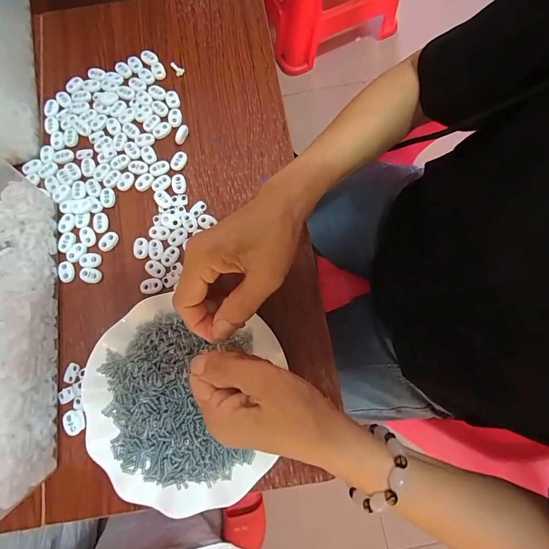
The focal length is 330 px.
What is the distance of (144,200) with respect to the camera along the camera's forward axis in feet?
1.167

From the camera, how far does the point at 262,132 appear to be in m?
0.374

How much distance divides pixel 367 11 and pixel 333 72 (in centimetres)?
16.6

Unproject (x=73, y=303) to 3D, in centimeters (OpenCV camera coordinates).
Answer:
(-22.4, 3.1, 35.7)

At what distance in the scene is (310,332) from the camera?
34.7 centimetres

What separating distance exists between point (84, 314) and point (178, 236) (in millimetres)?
135

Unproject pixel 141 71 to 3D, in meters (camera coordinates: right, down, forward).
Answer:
(-0.161, -0.246, 0.376)

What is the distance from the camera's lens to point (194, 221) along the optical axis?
349mm

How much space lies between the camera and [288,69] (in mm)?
965

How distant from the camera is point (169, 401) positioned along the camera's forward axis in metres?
0.307

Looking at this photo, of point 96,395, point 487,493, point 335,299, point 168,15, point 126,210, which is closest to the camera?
point 487,493

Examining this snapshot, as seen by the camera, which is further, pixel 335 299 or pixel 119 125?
pixel 335 299

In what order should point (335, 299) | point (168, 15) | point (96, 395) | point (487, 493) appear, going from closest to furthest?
1. point (487, 493)
2. point (96, 395)
3. point (168, 15)
4. point (335, 299)

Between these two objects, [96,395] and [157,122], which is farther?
[157,122]

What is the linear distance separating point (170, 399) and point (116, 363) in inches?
2.42

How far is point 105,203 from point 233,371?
24.7cm

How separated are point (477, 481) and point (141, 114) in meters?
0.473

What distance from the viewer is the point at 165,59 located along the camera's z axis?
0.382m

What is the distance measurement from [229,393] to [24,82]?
43.3 cm

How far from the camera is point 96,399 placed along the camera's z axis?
0.303 metres

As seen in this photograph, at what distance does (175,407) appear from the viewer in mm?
307

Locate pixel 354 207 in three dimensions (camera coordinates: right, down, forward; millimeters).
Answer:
(122, -105, 509)

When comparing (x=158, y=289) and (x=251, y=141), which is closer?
(x=158, y=289)
